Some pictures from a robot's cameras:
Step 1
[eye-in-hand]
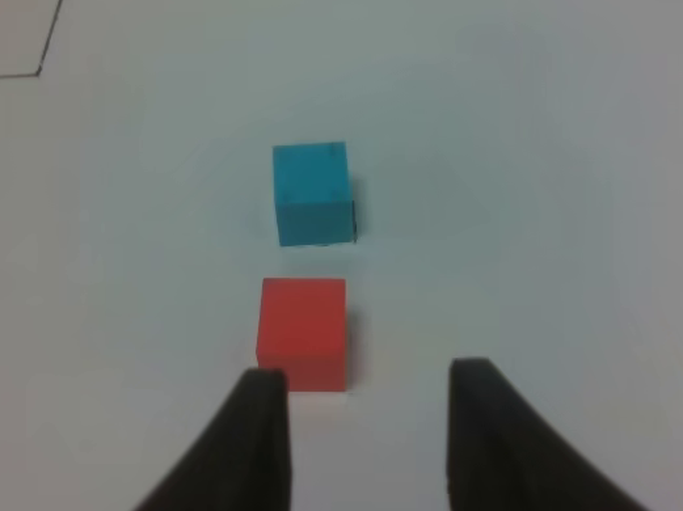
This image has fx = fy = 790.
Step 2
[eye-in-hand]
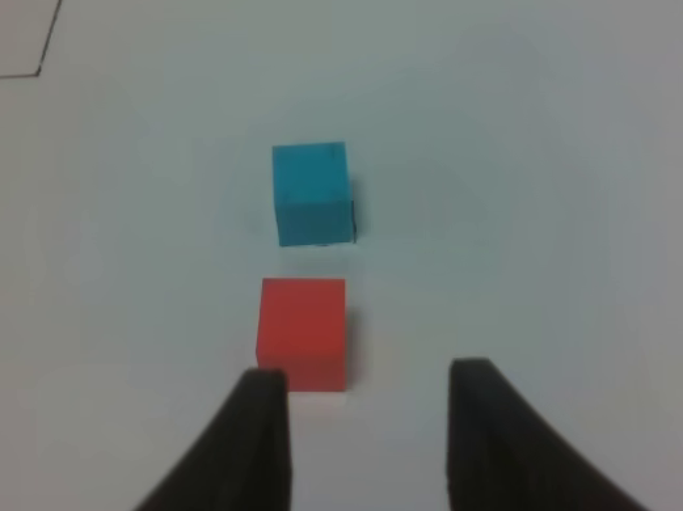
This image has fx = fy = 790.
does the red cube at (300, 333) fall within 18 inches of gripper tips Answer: yes
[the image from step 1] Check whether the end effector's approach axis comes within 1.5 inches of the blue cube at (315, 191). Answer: no
